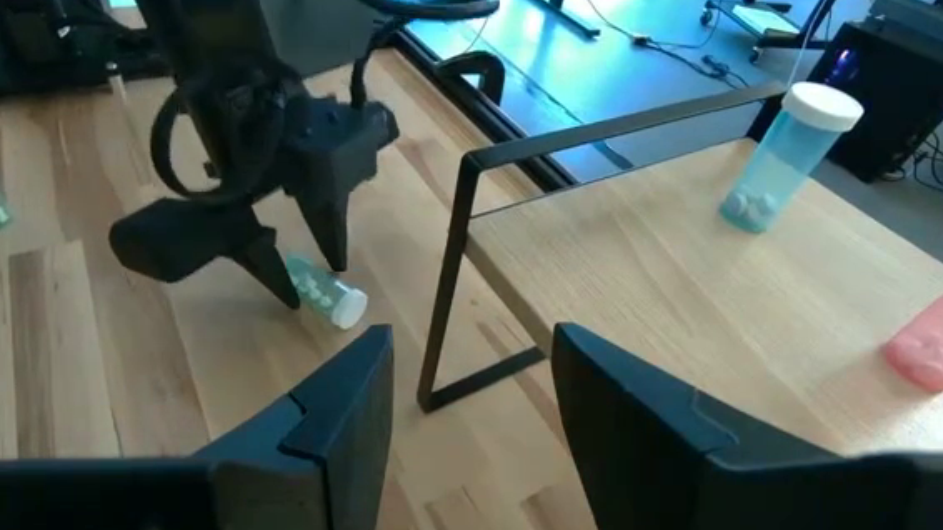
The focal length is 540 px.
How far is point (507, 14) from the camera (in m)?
3.028
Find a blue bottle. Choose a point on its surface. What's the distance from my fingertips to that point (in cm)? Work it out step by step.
Where the fingertips would meet: at (482, 344), depth ≈ 10.9 cm
Blue bottle: at (822, 112), depth ≈ 20.3 cm
Forward = object depth − fingertip depth = 20.3 − 10.9 = 9.4 cm
Right of the fingertips ≈ 13.8 cm
Down from the fingertips ≈ -7.2 cm
Distance = √(forward² + right² + down²) = √(9.4² + 13.8² + (-7.2)²) = 18.2 cm
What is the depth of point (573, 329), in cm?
10.3
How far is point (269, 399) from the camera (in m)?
0.314
